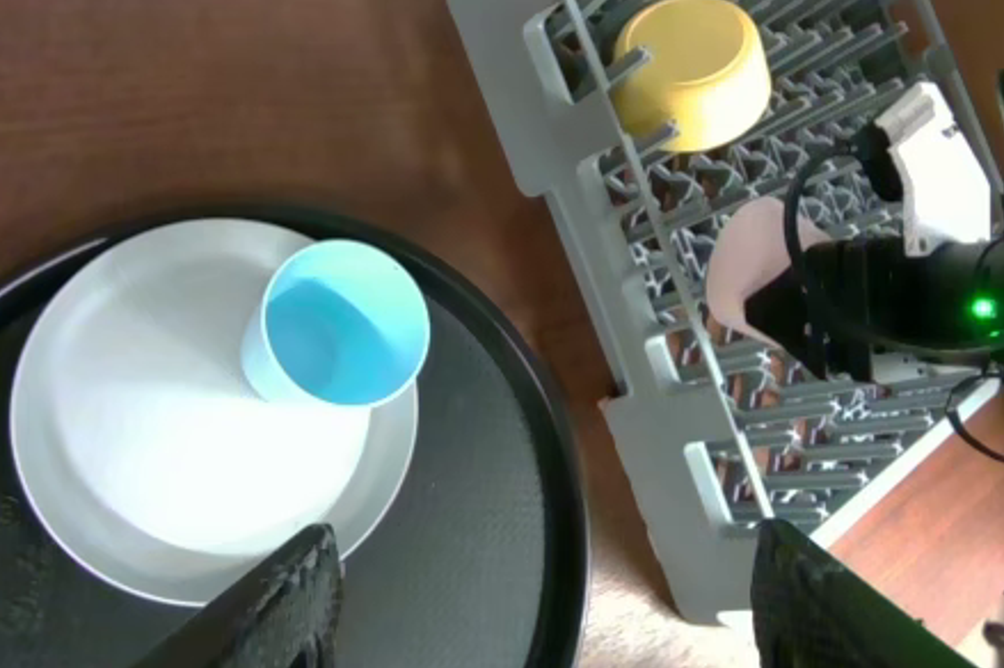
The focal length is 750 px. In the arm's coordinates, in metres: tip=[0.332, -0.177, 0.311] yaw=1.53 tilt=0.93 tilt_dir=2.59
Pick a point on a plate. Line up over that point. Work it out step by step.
Plate: at (177, 472)
Going straight down, the gripper lands at: (179, 542)
Error right in the picture: about -0.005 m
Error up in the picture: about 0.032 m
Picture right, in the arm's axes = (cos(yaw), sin(yaw)) = (cos(1.53), sin(1.53)) = (0.041, 0.999)
Picture up, in the arm's axes = (-sin(yaw), cos(yaw)) = (-0.999, 0.041)
Move = error right * picture right + error up * picture up = -0.005 * (0.041, 0.999) + 0.032 * (-0.999, 0.041) = (-0.032, -0.004) m
Target = tip + move = (0.332, -0.177) + (-0.032, -0.004) = (0.300, -0.181) m
Length of the move = sqrt((-0.032)^2 + (-0.004)^2) = 0.032 m
Lined up to begin with (within 0.02 m)? 0.032 >= 0.02, so no
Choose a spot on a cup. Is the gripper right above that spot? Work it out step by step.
Cup: at (335, 344)
Going straight down, the gripper lands at: (179, 542)
Error right in the picture: about 0.060 m
Error up in the picture: about 0.103 m
Picture right, in the arm's axes = (cos(yaw), sin(yaw)) = (cos(1.53), sin(1.53)) = (0.041, 0.999)
Picture up, in the arm's axes = (-sin(yaw), cos(yaw)) = (-0.999, 0.041)
Move = error right * picture right + error up * picture up = 0.060 * (0.041, 0.999) + 0.103 * (-0.999, 0.041) = (-0.100, 0.064) m
Target = tip + move = (0.332, -0.177) + (-0.100, 0.064) = (0.232, -0.113) m
Length of the move = sqrt((-0.100)^2 + 0.064^2) = 0.119 m
Lined up (within 0.02 m)? 0.119 >= 0.02, so no
